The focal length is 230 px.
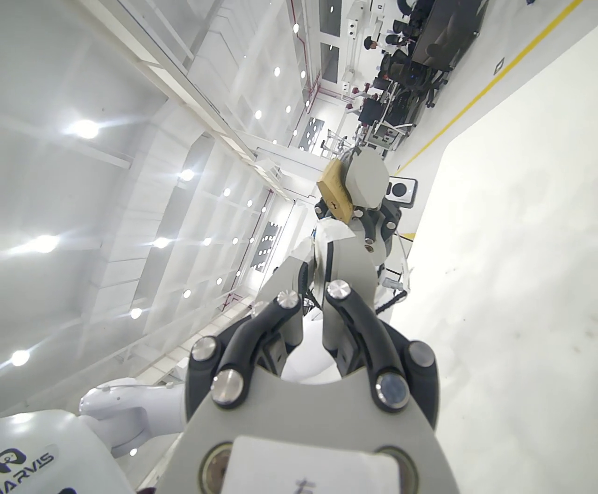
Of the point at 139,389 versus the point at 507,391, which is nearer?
the point at 507,391

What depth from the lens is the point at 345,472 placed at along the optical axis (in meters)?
0.050

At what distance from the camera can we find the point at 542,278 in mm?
230

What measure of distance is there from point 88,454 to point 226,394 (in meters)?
0.523

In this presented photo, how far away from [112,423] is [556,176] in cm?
80.1

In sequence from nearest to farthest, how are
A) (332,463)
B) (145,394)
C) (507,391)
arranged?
(332,463), (507,391), (145,394)

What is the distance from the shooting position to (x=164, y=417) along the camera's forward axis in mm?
408

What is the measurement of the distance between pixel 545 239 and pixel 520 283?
0.056 meters

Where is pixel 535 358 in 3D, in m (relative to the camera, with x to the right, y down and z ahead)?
(0.222, 0.122, 0.205)

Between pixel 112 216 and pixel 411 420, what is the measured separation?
4.607 meters

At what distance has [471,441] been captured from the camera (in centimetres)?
23.0

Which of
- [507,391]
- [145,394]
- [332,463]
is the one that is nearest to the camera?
[332,463]

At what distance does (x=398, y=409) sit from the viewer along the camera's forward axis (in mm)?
61

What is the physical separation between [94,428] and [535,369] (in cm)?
66.4

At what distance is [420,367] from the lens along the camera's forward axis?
0.076m

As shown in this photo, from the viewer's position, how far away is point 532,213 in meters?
0.273

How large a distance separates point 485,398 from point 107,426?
61.7 centimetres

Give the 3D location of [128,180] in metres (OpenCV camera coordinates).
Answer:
(-2.826, -0.840, 3.403)

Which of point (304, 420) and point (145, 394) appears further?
point (145, 394)

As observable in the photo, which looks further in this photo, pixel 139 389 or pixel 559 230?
pixel 139 389

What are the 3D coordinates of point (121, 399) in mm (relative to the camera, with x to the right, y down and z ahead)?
(-365, 327, 401)

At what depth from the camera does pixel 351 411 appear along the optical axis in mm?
63

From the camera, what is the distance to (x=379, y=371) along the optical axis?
0.233 ft
